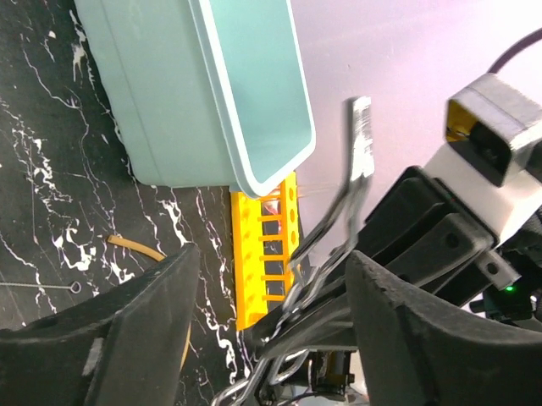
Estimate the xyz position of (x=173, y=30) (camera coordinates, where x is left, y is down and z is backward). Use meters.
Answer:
(0.076, -0.135, -0.287)

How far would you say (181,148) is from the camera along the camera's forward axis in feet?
1.080

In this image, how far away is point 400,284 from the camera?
99mm

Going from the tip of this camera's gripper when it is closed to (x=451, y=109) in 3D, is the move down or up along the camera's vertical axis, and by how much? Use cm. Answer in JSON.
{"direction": "up", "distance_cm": 6.7}

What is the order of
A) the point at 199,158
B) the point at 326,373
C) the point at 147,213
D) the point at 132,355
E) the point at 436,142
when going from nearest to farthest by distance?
1. the point at 132,355
2. the point at 199,158
3. the point at 147,213
4. the point at 326,373
5. the point at 436,142

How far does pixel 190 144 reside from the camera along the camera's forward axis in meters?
0.322

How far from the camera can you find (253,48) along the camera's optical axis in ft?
1.524

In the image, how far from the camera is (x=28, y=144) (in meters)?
0.285

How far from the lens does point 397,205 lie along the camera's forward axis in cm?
19.9

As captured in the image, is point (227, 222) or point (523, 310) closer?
point (523, 310)

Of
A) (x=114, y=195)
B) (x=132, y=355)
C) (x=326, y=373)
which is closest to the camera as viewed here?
(x=132, y=355)

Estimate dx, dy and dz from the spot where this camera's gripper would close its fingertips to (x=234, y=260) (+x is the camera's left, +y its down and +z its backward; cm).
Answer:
(5.4, 6.7, -40.2)

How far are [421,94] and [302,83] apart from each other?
33.8 centimetres

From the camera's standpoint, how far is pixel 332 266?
0.658ft

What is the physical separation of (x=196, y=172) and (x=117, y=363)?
0.878ft

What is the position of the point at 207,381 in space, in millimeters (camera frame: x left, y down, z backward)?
(81, 230, -469)

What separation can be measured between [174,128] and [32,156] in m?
0.113

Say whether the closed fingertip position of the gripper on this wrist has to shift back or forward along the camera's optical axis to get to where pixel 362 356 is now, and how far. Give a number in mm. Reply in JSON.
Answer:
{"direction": "back", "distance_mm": 31}

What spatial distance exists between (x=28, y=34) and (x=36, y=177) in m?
0.115

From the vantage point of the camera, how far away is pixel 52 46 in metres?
0.310

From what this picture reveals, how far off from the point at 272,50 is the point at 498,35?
16.85 inches

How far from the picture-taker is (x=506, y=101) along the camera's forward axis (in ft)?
0.543

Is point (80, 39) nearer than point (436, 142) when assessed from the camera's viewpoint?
Yes

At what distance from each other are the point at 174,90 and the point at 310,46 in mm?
493

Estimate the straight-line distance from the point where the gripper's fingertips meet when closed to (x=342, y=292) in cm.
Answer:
6.8

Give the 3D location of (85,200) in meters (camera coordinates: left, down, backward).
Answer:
(0.166, -0.003, -0.328)
